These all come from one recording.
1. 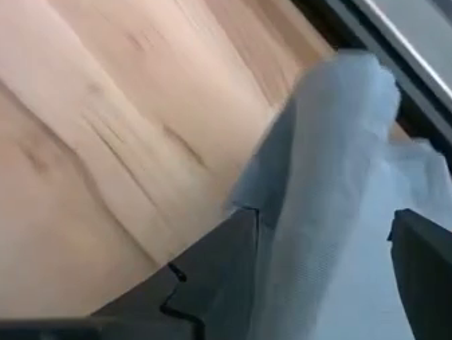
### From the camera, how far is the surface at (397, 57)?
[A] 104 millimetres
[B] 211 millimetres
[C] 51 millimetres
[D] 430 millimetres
B

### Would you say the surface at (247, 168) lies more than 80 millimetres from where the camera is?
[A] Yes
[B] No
A

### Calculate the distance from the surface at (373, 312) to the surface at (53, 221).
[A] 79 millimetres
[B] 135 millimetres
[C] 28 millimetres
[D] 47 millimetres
B

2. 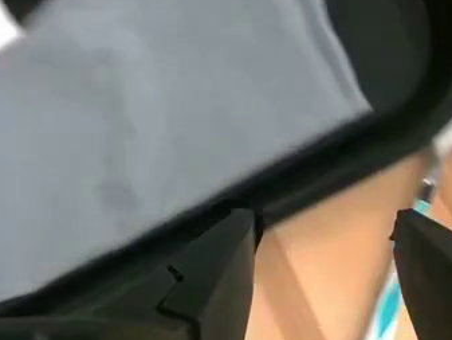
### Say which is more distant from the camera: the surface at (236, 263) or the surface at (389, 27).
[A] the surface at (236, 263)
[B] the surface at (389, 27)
B

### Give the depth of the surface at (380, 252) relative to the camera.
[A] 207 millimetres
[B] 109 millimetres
A

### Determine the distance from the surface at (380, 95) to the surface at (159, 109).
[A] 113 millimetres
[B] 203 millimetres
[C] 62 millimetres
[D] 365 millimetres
A

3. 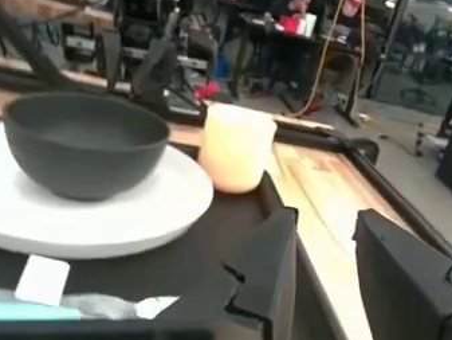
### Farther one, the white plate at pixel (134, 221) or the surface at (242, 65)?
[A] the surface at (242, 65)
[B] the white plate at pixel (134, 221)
A

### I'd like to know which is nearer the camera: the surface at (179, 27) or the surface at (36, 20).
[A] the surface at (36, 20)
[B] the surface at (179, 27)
B

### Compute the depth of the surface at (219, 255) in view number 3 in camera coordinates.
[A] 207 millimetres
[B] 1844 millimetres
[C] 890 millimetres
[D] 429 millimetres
D

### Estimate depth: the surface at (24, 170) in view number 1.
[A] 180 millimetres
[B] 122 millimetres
A

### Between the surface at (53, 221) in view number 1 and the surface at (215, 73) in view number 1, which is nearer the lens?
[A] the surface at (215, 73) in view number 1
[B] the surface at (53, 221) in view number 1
B

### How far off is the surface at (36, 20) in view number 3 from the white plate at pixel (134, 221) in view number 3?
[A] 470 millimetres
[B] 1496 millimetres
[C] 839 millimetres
B

